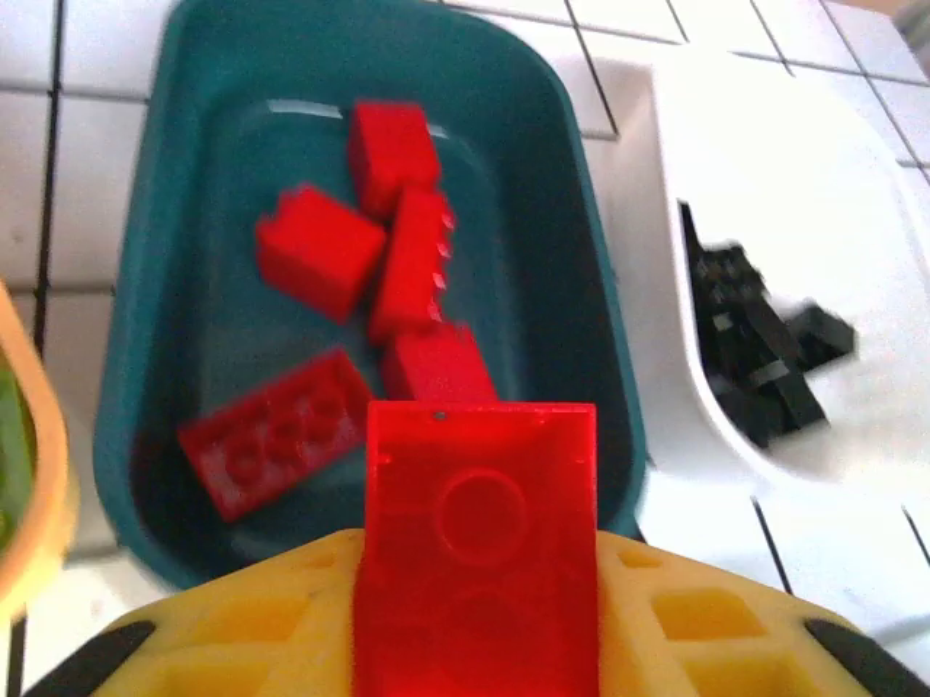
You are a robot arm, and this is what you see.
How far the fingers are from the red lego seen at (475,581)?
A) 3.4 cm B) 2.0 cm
B) 2.0 cm
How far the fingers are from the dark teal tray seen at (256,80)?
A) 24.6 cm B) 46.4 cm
A) 24.6 cm
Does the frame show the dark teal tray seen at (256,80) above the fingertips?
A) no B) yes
B) yes
